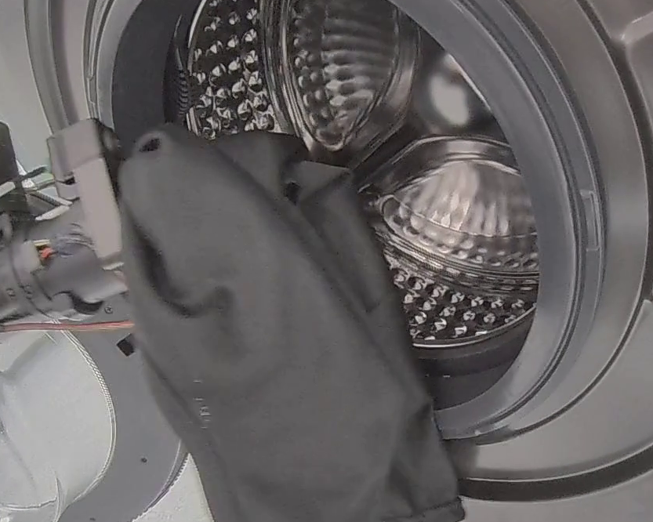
(1) Relative to the camera, is pixel column 619, row 477 nearer than pixel column 538, row 487? Return JSON.
Solution: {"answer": true}
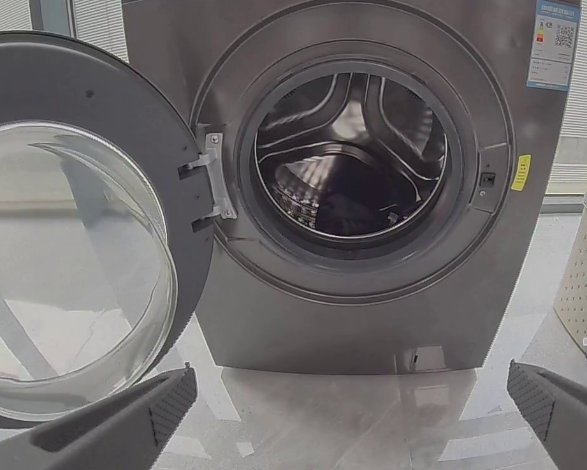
(2) Relative to the camera, is pixel column 301, row 55 nearer than pixel column 267, row 420? Return JSON.
Solution: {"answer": true}
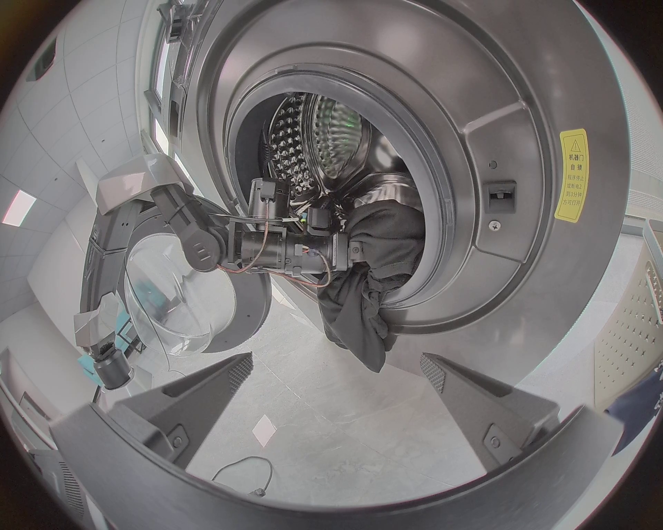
(3) Relative to the camera, is the door @ column 173, row 297 nearer than pixel column 389, row 365? Return JSON.
Solution: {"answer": true}
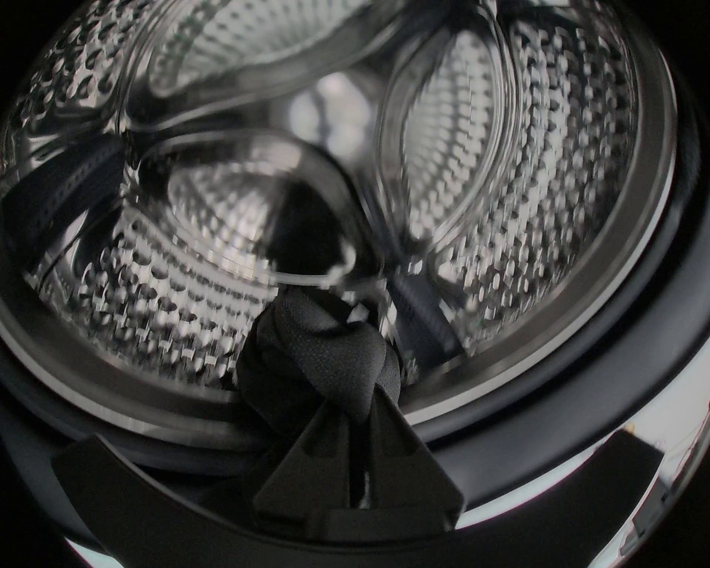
(4) Relative to the camera, is pixel column 279, row 131 nearer than pixel column 481, row 156? Return JSON.
Solution: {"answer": true}
